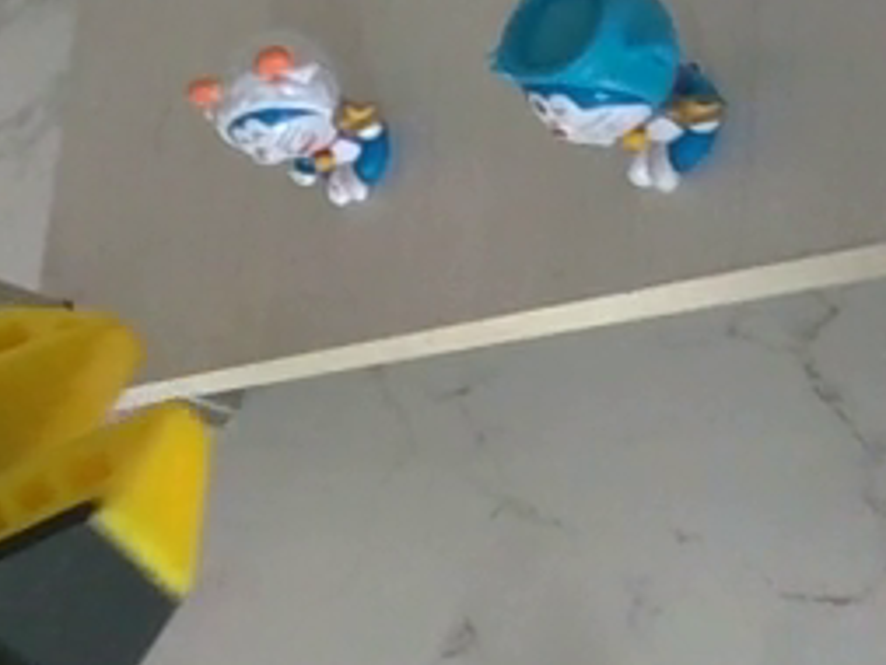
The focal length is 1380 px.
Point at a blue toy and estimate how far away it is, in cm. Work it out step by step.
Position in the image: (590, 47)
Endpoints: (565, 135), (668, 12)
Span in pixels = √((668 − 565)² + (135 − 12)²) = 160 px
Actual span ≈ 2.7 cm
Depth = focal length × actual span / span in pixels = 1380 × 2.7 / 160 = 23.3 cm
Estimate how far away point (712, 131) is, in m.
0.261
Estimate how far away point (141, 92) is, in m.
0.427
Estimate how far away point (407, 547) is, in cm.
39.7
